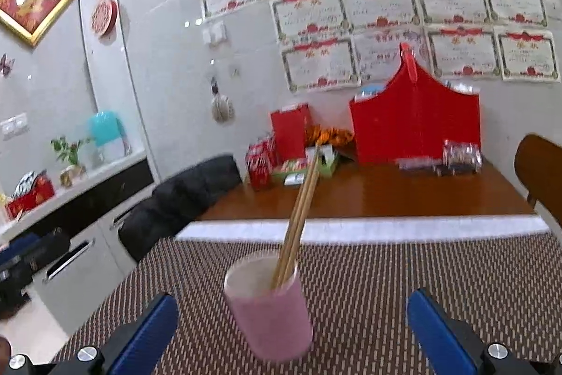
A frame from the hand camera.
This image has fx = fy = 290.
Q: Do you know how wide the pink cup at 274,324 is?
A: 8 cm.
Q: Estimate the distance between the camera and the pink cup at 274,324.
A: 28 cm.
